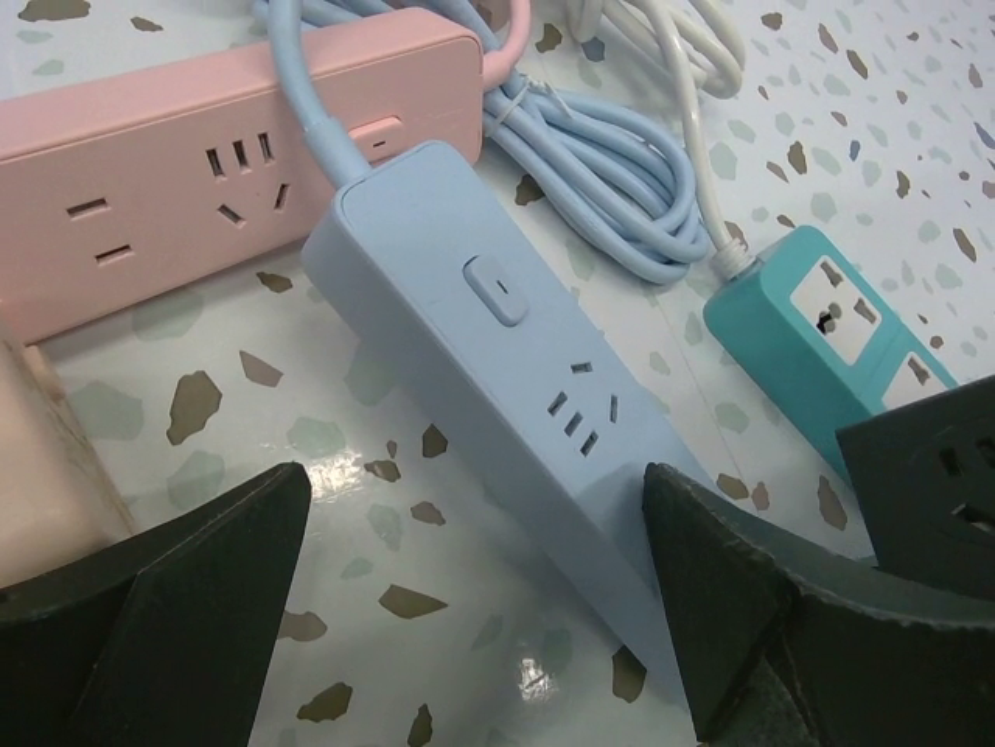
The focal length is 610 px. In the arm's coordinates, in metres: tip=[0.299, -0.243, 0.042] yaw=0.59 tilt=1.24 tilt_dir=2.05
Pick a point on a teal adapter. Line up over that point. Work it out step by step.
Teal adapter: at (802, 322)
Spot straight below the gripper: (474, 478)
Error right in the picture ≈ 0.120 m
Error up in the picture ≈ 0.065 m
Picture right, in the arm's axes = (cos(yaw), sin(yaw)) = (cos(0.59), sin(0.59)) = (0.831, 0.556)
Picture up, in the arm's axes = (-sin(yaw), cos(yaw)) = (-0.556, 0.831)
Move = error right * picture right + error up * picture up = 0.120 * (0.831, 0.556) + 0.065 * (-0.556, 0.831) = (0.064, 0.121) m
Target = tip + move = (0.299, -0.243) + (0.064, 0.121) = (0.363, -0.122) m
Length of the move = sqrt(0.064^2 + 0.121^2) = 0.137 m
Lined up before the move (within 0.02 m)? 0.137 >= 0.02, so no
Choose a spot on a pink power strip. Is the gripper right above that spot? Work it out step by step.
Pink power strip: at (146, 179)
Spot straight below the gripper: (474, 478)
Error right in the picture ≈ -0.083 m
Error up in the picture ≈ 0.060 m
Picture right, in the arm's axes = (cos(yaw), sin(yaw)) = (cos(0.59), sin(0.59)) = (0.831, 0.556)
Picture up, in the arm's axes = (-sin(yaw), cos(yaw)) = (-0.556, 0.831)
Move = error right * picture right + error up * picture up = -0.083 * (0.831, 0.556) + 0.060 * (-0.556, 0.831) = (-0.102, 0.004) m
Target = tip + move = (0.299, -0.243) + (-0.102, 0.004) = (0.197, -0.239) m
Length of the move = sqrt((-0.102)^2 + 0.004^2) = 0.102 m
Lined up (within 0.02 m)? 0.102 >= 0.02, so no
